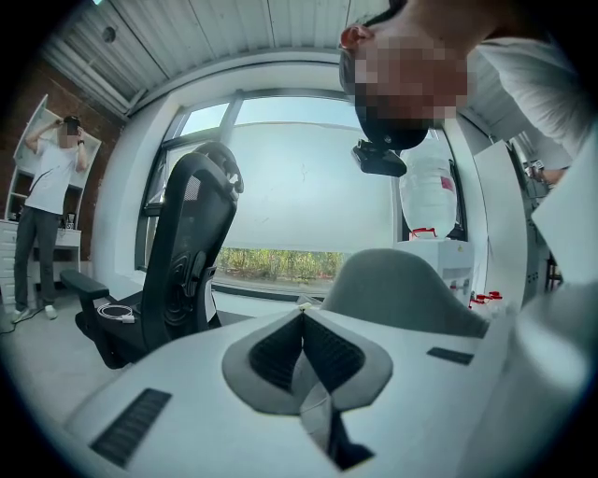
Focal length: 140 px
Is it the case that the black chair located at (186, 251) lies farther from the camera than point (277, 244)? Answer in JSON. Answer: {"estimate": false}
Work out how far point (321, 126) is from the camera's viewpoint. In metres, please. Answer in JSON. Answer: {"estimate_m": 1.130}
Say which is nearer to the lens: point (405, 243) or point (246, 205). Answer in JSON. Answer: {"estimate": "point (405, 243)"}
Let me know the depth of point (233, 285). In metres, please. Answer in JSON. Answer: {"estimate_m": 1.058}
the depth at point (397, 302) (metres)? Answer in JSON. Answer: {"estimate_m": 0.283}
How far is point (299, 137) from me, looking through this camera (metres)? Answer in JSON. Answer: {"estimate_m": 1.130}
